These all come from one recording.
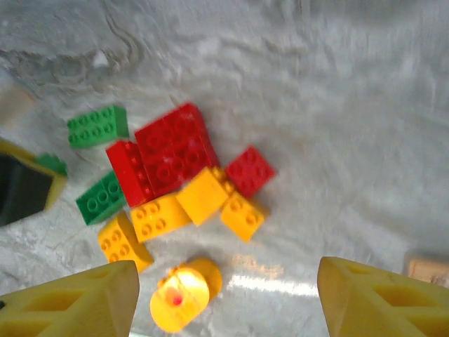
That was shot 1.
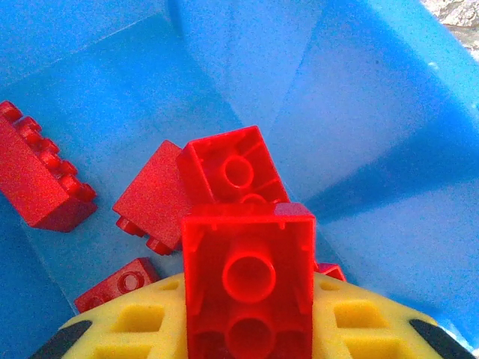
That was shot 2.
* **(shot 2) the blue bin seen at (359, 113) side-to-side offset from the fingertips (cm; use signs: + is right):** +3.2
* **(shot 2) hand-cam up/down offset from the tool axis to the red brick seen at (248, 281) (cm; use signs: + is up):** +2.4
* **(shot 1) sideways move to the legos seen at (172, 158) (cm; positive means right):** -4.9
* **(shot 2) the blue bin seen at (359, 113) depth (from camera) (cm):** 8.3
